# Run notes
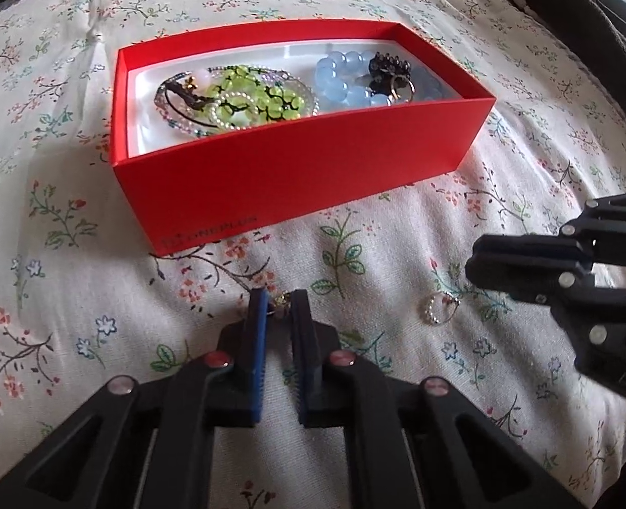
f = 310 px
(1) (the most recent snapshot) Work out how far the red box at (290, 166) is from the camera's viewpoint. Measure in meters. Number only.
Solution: 0.110
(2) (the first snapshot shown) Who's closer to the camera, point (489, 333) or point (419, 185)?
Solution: point (489, 333)
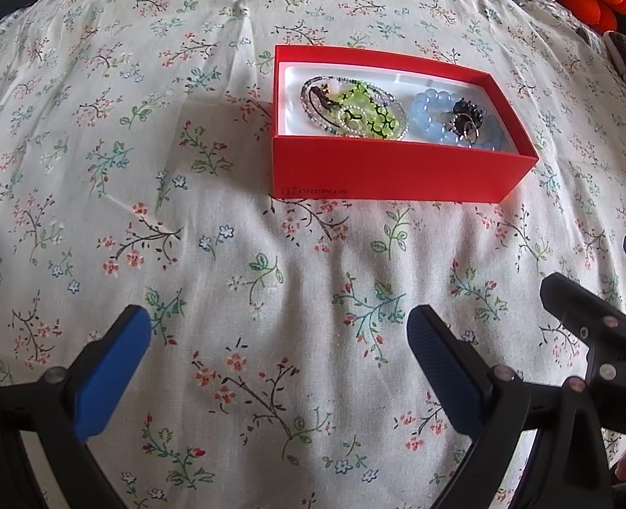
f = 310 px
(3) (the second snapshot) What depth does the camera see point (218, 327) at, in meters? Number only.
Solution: 0.165
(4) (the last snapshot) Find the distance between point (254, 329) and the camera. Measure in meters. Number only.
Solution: 0.167
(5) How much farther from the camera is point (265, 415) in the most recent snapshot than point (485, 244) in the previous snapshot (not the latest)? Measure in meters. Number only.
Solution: 0.023
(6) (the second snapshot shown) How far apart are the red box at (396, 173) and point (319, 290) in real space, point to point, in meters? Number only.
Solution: 0.083
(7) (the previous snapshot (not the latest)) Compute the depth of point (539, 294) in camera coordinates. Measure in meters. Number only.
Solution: 0.099
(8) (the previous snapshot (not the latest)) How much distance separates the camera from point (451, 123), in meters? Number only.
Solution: 0.131
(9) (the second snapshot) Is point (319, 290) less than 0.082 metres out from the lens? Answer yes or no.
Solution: no
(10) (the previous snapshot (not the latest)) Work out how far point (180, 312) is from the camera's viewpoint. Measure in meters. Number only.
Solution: 0.116
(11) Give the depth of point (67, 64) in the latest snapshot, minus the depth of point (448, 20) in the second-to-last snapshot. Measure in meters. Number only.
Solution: -0.057
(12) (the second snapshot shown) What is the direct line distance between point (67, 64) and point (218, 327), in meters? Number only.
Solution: 0.388
